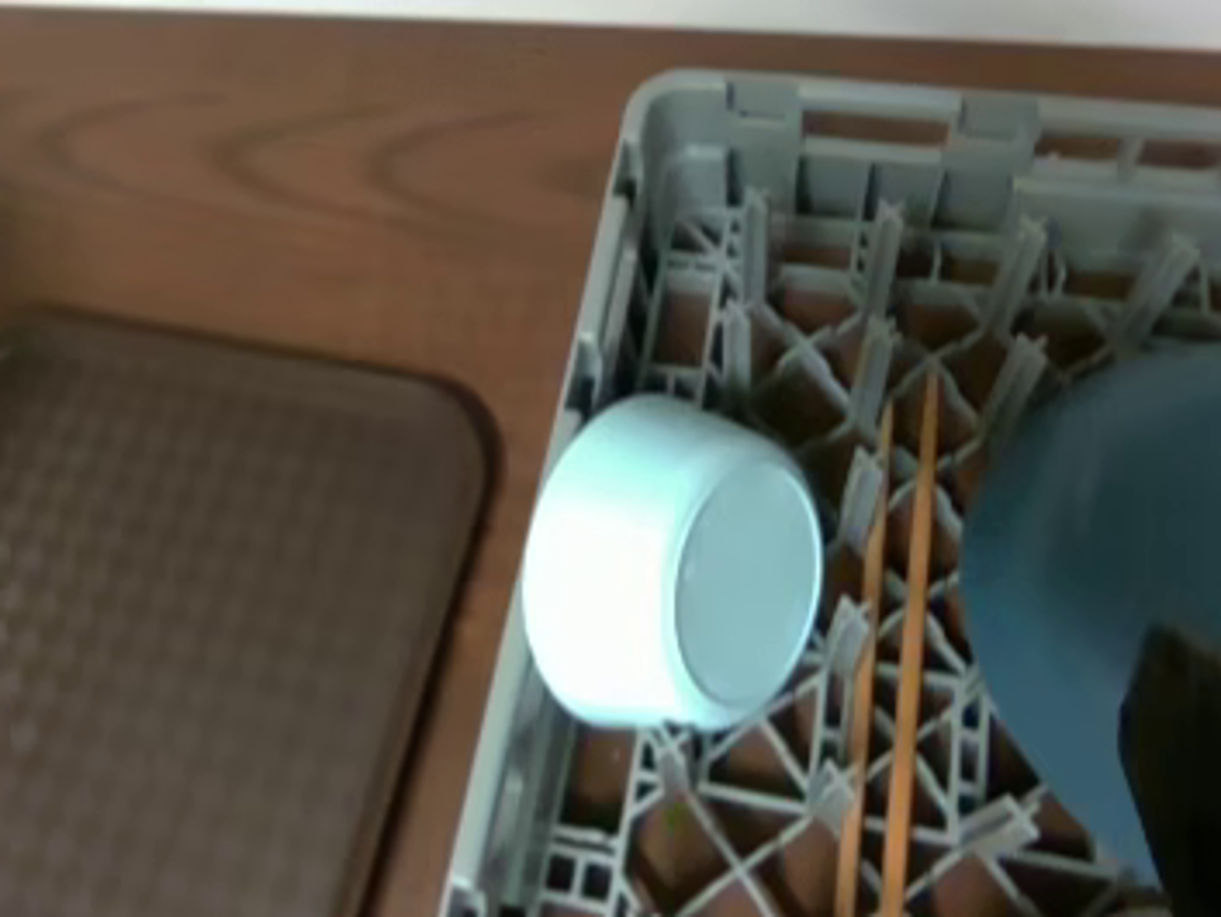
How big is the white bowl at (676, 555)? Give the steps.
Physical size ≈ 10.5 cm
Edges: (668, 720), (677, 402)
Apparent size = sqrt((677 - 668)^2 + (720 - 402)^2) = 318 px
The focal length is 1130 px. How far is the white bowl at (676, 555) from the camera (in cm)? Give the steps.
Distance = focal length * physical size / apparent size = 1130 * 10.5 / 318 = 37.3 cm
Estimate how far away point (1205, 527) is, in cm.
35.5
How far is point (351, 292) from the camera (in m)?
0.571
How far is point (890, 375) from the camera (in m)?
0.495
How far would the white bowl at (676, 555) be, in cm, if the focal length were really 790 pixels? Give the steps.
Distance = focal length * physical size / apparent size = 790 * 10.5 / 318 = 26.1 cm
